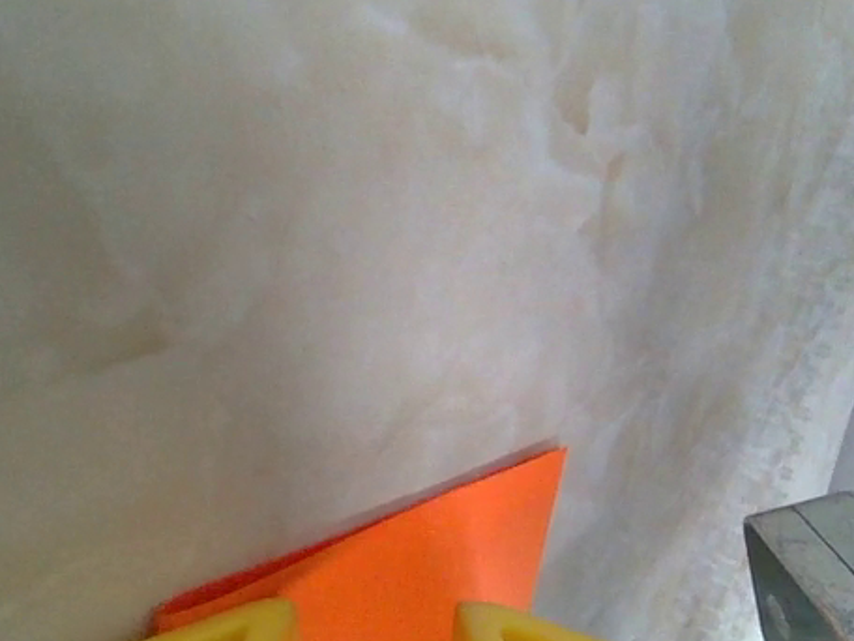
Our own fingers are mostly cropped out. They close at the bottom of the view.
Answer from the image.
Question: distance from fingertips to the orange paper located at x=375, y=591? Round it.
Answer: 2 cm

